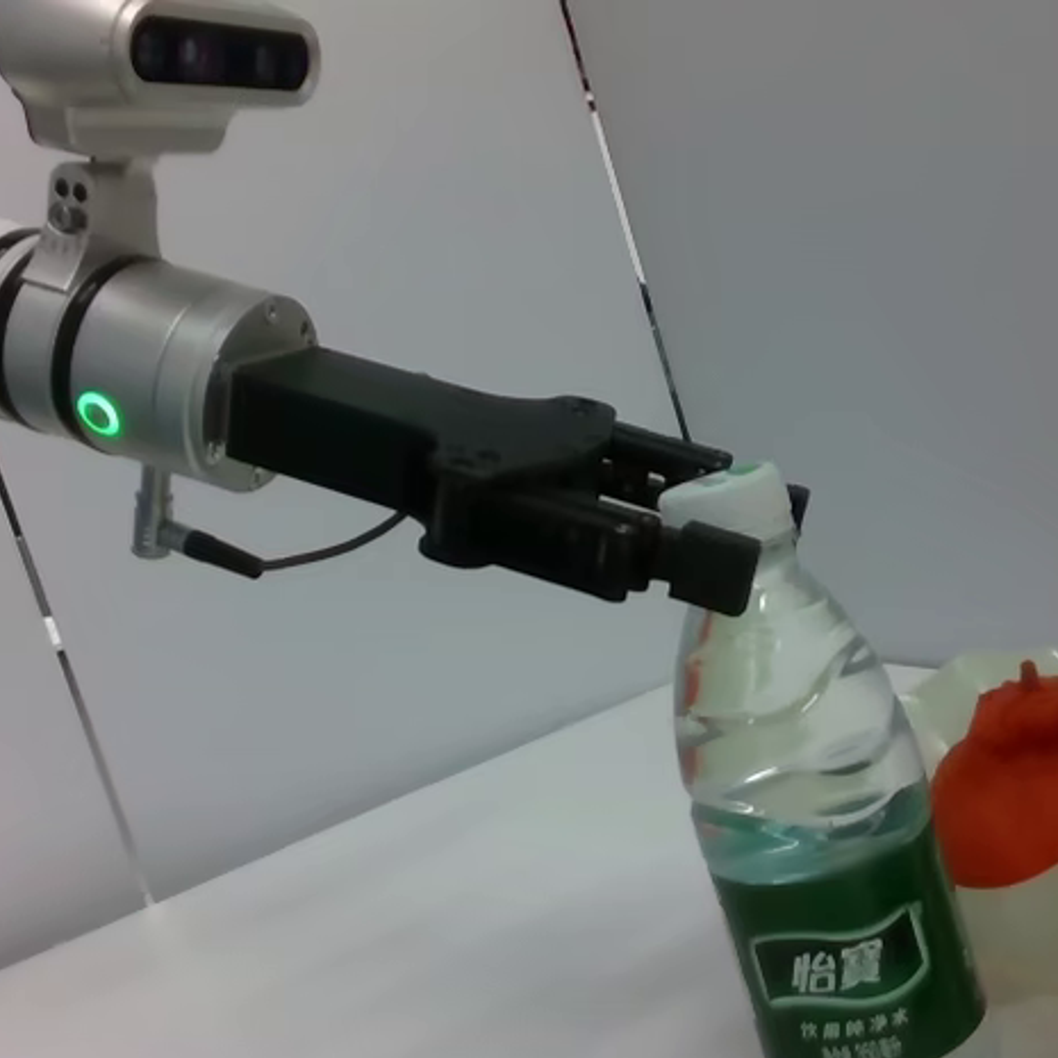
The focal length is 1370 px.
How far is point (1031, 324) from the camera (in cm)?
62.8
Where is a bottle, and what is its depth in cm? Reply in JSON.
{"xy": [795, 738], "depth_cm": 33.4}
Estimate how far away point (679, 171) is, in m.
0.82
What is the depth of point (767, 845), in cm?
33.8
